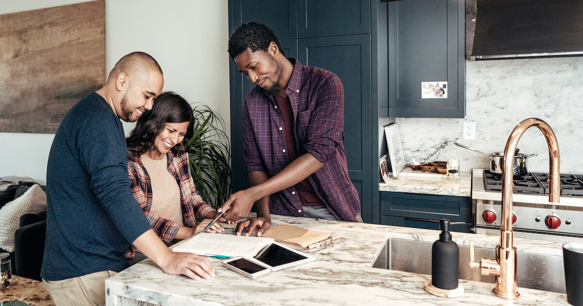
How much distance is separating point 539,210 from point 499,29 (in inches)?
42.7

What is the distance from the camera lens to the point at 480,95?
9.98 ft

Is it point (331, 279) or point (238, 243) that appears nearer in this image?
point (331, 279)

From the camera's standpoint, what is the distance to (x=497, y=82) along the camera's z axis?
9.80ft

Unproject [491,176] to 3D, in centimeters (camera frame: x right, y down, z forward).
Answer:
(130, 15, 280)

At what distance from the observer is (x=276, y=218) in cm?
192

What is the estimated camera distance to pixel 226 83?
3.45 m

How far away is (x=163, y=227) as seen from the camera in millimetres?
1897

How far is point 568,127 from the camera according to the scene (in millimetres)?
2848

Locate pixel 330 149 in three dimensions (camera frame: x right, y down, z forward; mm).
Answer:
(174, -16, 1923)

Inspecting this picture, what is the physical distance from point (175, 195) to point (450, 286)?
54.9 inches

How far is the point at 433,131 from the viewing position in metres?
3.19

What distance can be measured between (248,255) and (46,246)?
2.46ft

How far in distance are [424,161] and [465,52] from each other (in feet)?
2.76

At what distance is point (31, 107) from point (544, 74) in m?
4.51

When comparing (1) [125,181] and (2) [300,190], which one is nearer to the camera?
(1) [125,181]

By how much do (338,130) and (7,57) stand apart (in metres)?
4.07

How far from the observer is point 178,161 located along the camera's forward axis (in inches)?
83.0

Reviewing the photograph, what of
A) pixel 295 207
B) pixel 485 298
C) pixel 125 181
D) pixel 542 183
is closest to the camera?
pixel 485 298

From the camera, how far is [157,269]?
1.33 m

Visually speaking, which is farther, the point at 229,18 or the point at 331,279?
the point at 229,18

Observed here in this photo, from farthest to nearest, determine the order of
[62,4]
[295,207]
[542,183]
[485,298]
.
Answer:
[62,4] > [542,183] > [295,207] > [485,298]

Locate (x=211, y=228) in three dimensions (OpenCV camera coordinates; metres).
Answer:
(-0.32, 0.30, 1.74)
